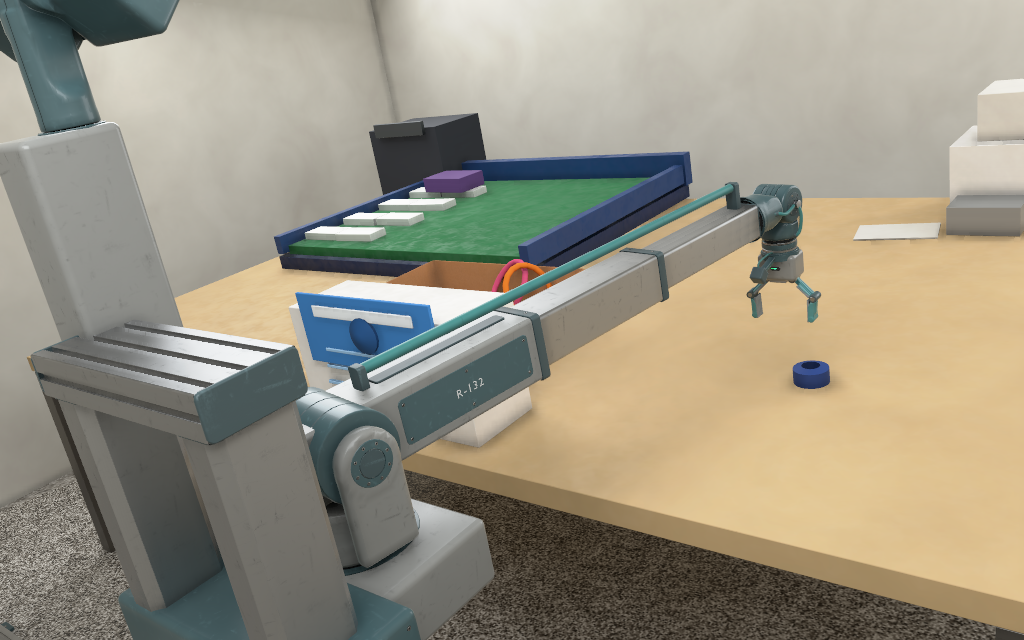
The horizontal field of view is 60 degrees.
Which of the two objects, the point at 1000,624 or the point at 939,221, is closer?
the point at 1000,624

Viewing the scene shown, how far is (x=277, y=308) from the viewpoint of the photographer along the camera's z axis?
290.1 cm

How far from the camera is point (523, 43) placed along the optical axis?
4.339 meters

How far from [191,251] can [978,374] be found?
3.449 m

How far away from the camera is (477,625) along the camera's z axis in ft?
7.808

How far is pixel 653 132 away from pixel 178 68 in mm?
2188

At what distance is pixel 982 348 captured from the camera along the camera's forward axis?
176.8 centimetres

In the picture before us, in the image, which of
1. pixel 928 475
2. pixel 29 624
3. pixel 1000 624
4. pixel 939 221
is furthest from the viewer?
pixel 29 624

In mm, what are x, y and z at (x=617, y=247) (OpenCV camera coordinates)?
(159, -109, 1330)

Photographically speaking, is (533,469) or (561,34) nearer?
(533,469)

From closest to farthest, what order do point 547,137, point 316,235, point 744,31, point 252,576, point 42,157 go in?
point 252,576, point 42,157, point 316,235, point 744,31, point 547,137

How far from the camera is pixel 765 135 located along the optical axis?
3764 millimetres

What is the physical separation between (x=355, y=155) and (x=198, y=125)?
0.959 meters

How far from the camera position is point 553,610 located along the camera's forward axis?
2.384 m

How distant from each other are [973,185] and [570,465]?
1.598 m

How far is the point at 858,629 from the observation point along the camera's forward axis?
212.6 centimetres

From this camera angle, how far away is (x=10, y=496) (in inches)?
141.19

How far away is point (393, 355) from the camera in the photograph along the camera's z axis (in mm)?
1082

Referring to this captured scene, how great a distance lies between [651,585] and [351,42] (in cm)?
347.4

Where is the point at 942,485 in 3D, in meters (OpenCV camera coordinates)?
(0.664, 0.255, 1.361)

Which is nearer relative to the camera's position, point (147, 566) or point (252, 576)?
point (252, 576)

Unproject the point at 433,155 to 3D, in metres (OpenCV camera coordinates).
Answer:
(-0.346, -0.724, 3.882)

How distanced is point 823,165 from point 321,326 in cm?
253.8
